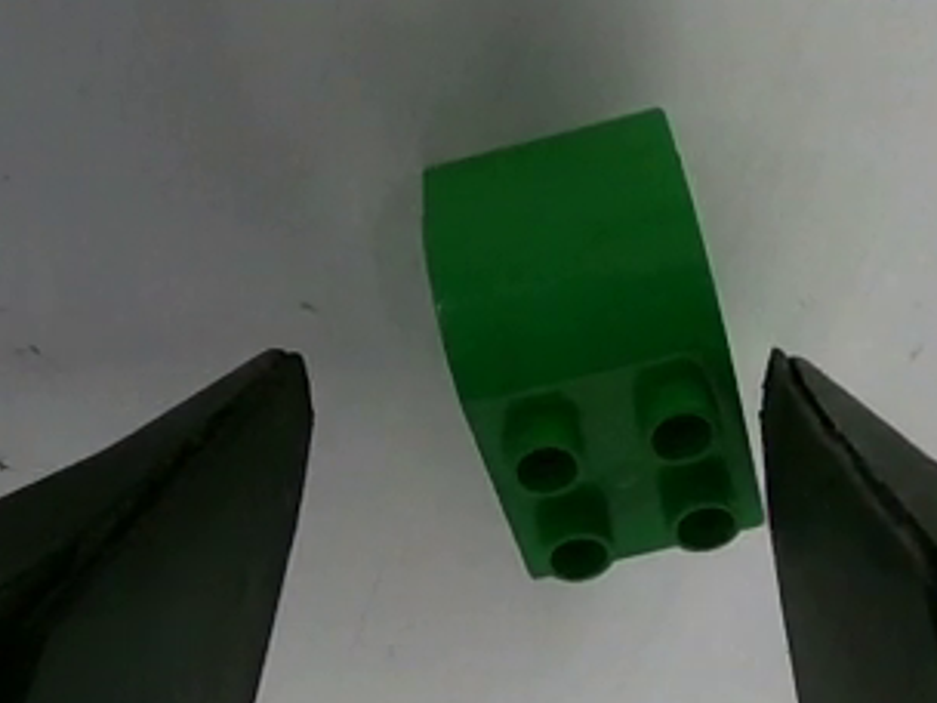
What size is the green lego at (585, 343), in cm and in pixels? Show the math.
True size: about 5.3 cm
Edges: (535, 141), (639, 557)
Size in the image = sqrt((639 - 535)^2 + (557 - 141)^2) = 429 px
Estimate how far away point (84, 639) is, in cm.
8.4
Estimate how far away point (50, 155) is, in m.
0.147
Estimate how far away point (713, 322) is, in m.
0.135
